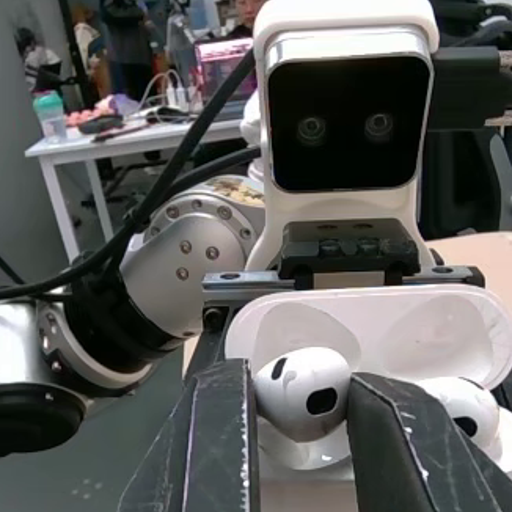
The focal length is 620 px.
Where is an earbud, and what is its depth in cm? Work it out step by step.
Position in the image: (302, 394)
Edges: (298, 350), (312, 440)
Span in the image = √((312 - 298)² + (440 - 350)²) = 91 px
Physical span ≈ 1.5 cm
Distance from the camera = focal length · physical span / span in the image = 620 · 1.5 / 91 = 10.2 cm
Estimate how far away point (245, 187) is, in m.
0.252
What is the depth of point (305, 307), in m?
0.121
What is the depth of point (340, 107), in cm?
14.9
